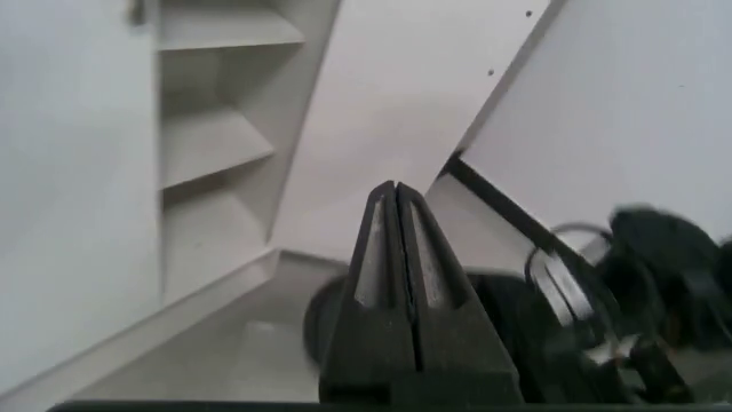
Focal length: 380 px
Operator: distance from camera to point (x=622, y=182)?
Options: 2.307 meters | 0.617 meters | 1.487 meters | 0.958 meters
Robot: 0.958 meters
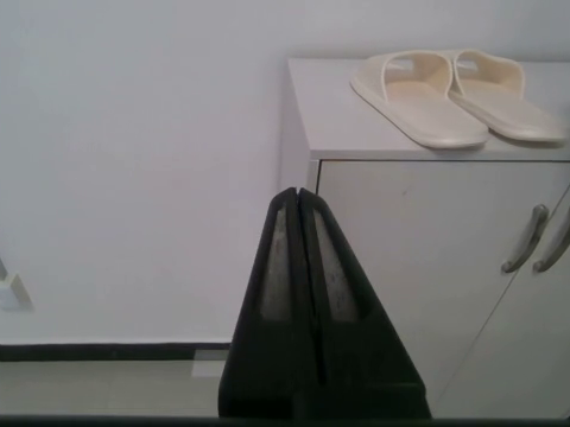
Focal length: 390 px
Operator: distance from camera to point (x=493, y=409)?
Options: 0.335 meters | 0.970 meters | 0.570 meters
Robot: 0.570 meters
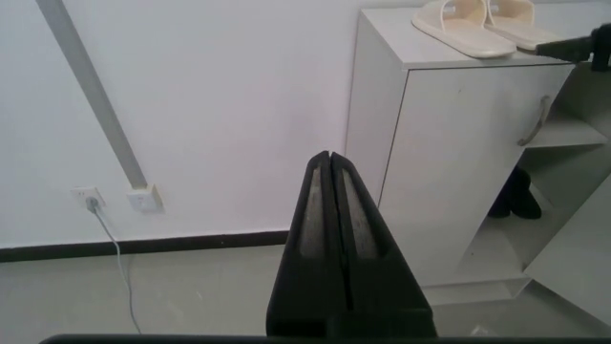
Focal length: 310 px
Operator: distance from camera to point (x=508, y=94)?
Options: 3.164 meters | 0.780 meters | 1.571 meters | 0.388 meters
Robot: 0.388 meters
